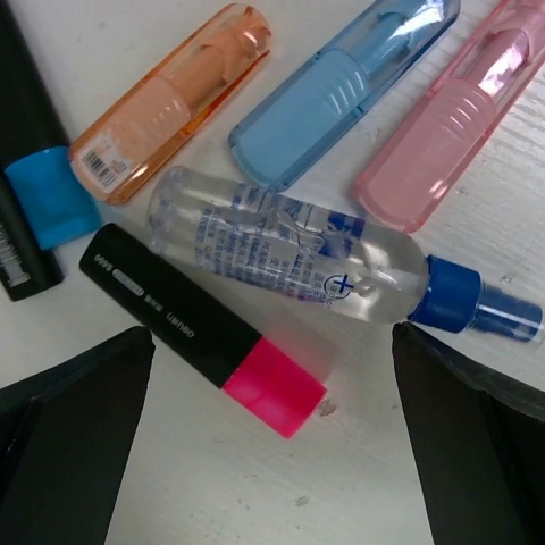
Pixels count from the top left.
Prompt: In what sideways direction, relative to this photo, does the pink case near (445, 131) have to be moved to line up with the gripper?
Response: left

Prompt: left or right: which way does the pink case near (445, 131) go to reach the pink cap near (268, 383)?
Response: left

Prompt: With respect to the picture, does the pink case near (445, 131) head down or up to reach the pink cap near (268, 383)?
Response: down

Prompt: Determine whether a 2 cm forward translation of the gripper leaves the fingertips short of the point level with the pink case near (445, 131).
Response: yes

